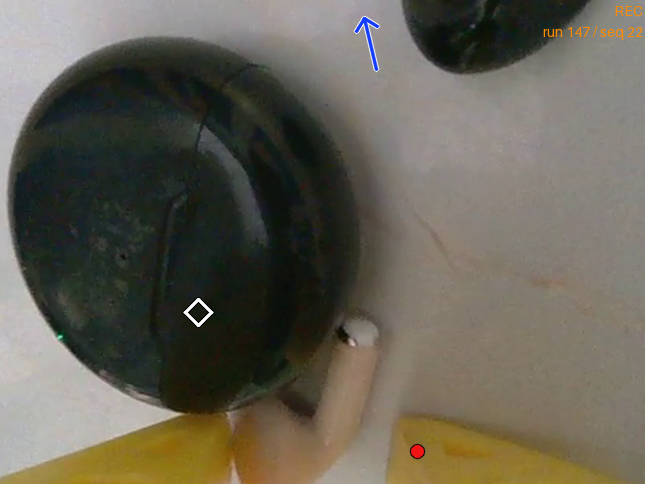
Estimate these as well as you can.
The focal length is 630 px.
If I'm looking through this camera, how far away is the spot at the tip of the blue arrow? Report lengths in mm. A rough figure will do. 76 mm
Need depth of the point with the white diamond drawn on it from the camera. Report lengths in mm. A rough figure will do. 74 mm
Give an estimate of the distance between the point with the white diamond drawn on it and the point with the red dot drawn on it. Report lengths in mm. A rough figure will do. 32 mm
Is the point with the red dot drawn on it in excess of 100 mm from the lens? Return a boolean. false
